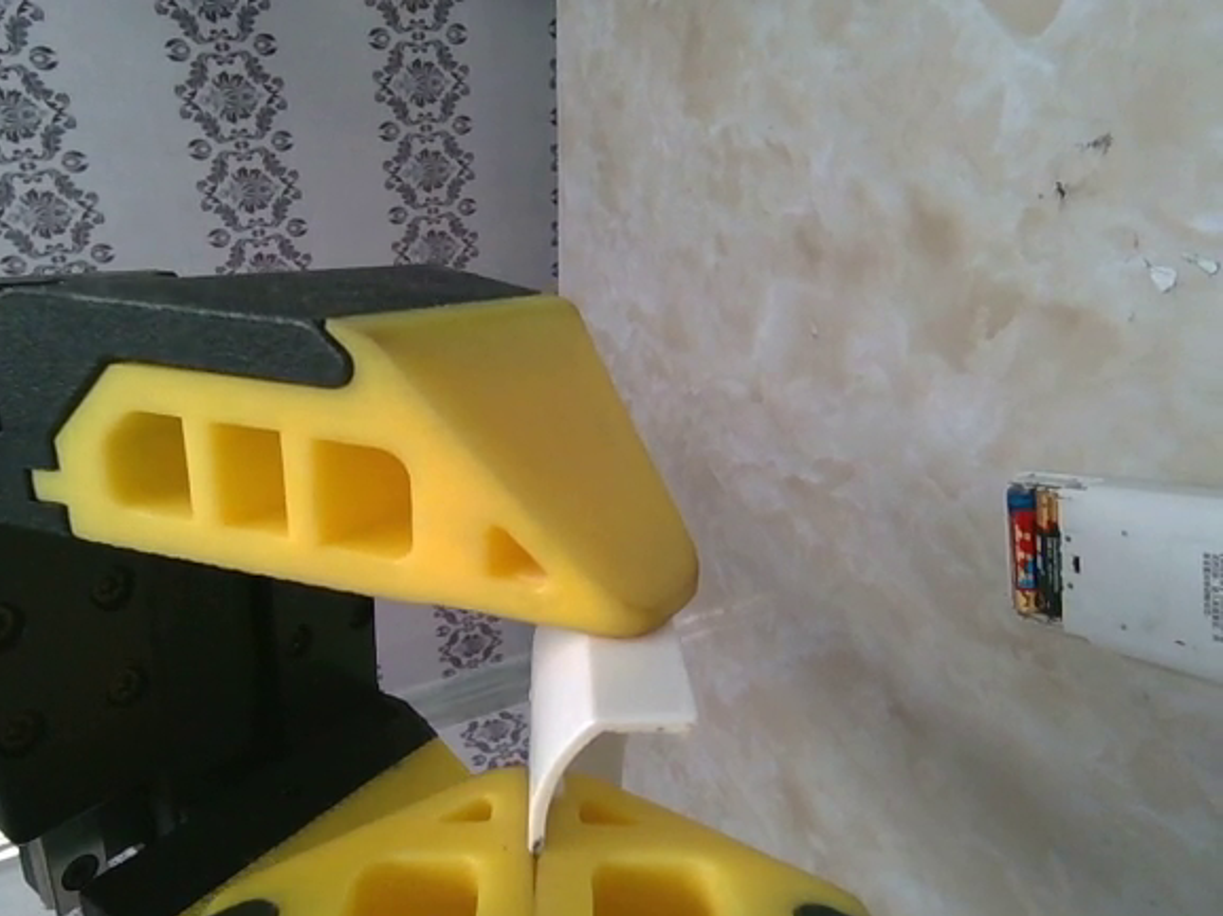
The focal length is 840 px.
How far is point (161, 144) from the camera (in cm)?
55.1
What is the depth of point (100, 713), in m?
0.122
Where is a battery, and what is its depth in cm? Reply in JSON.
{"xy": [1023, 555], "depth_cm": 28.4}
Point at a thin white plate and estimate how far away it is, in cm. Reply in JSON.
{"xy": [610, 709], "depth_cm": 7.0}
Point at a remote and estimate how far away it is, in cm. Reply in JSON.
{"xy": [1139, 610], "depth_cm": 24.4}
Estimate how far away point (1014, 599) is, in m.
0.294
